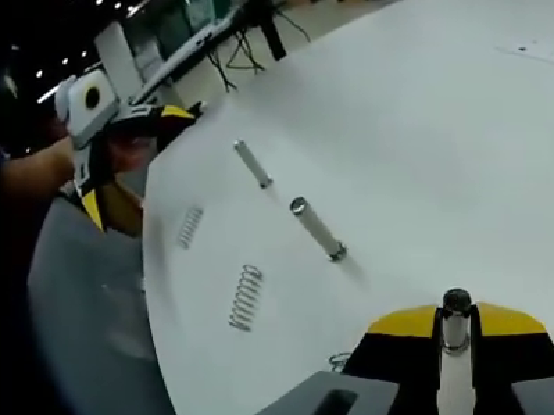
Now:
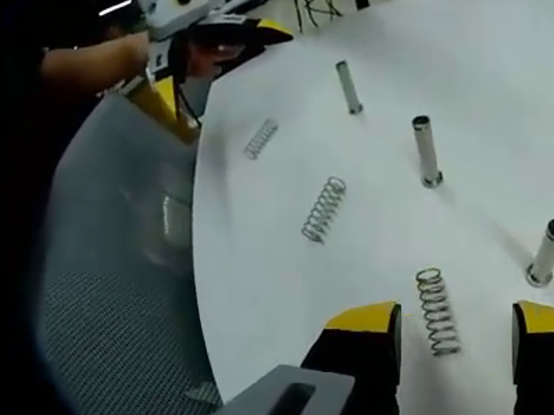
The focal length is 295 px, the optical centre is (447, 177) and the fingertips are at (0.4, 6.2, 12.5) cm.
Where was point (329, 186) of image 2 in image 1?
[246, 274]
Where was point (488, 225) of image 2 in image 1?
[398, 288]
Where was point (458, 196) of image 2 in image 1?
[364, 266]
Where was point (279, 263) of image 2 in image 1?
[219, 353]
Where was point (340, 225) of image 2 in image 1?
[262, 312]
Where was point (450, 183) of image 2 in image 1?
[354, 255]
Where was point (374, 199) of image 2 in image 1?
[288, 281]
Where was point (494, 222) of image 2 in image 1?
[406, 282]
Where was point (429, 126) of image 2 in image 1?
[310, 208]
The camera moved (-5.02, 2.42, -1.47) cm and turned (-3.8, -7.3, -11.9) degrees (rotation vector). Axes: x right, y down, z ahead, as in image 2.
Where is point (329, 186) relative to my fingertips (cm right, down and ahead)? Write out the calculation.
Match in image 1: (246, 274)
Lens distortion: too large to triangulate
Estimated depth ~ 22.5 cm
Right of the camera ~ -9.5 cm
Down from the camera ~ 0.8 cm
From the fingertips = (right, down, depth) - fingertips = (-9.5, 0.8, 22.5) - (0.4, 6.2, 12.5) = (-9.9, -5.4, 10.0) cm
Between the fingers? no
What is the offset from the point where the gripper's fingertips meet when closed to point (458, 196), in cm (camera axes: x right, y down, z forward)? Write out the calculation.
Match in image 1: (364, 266)
Lens distortion: too large to triangulate
Estimated depth ~ 21.0 cm
Right of the camera = (x - centre x) * depth / focal length = (458 - 447) * 21.0 / 295 = 0.8 cm
Down from the camera = (y - centre y) * depth / focal length = (196 - 177) * 21.0 / 295 = 1.4 cm
From the fingertips = (right, down, depth) - fingertips = (0.8, 1.4, 21.0) - (0.4, 6.2, 12.5) = (0.4, -4.8, 8.5) cm
Between the fingers? no
